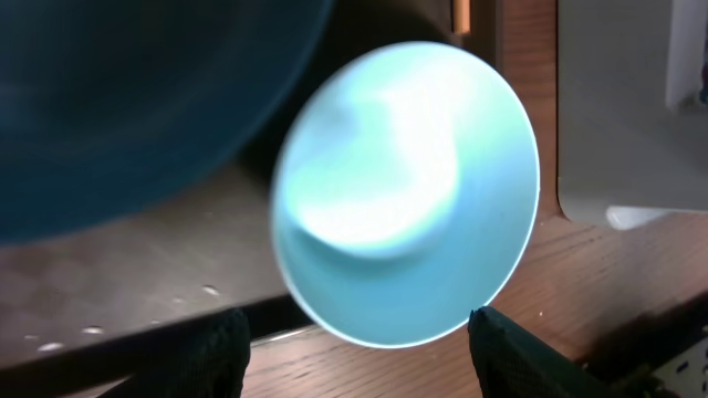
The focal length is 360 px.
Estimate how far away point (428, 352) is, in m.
0.22
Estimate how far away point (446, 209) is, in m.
0.19
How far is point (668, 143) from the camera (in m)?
0.18
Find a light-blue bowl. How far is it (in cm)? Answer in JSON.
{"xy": [389, 302], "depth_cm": 16.7}
